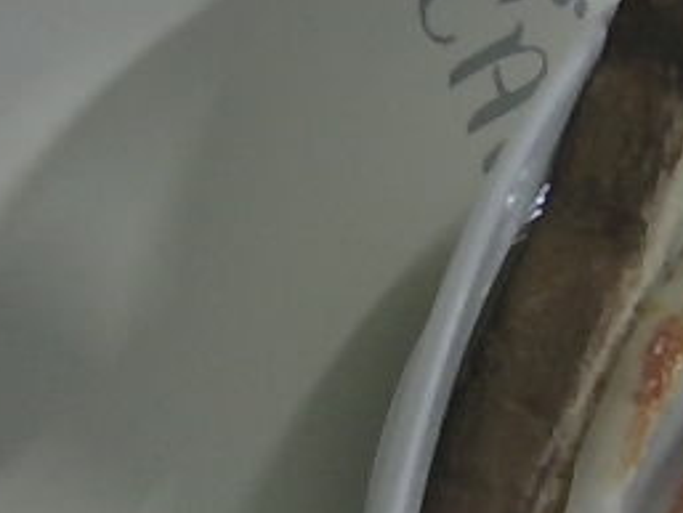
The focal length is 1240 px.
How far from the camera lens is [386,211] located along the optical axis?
210 millimetres

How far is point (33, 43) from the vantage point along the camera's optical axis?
154 millimetres

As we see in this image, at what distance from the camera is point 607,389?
6.34 inches

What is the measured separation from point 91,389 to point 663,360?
0.250ft

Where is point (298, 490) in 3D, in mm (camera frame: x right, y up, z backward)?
(-7, -38, -207)

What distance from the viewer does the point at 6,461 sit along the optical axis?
0.163 meters

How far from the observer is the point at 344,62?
19.5cm

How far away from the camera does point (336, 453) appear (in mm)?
212

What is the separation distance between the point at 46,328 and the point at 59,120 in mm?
27

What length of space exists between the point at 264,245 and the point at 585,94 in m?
0.055

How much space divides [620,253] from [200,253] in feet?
0.198

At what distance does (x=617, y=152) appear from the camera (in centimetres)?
16.2

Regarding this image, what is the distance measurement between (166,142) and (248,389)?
0.142ft

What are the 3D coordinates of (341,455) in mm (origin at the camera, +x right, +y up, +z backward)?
(0, -33, -213)

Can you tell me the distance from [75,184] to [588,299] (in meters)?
0.068

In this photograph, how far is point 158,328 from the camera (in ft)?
0.584

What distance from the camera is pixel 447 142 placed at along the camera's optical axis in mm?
218

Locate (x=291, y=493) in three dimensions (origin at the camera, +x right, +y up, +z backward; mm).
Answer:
(-8, -38, -205)
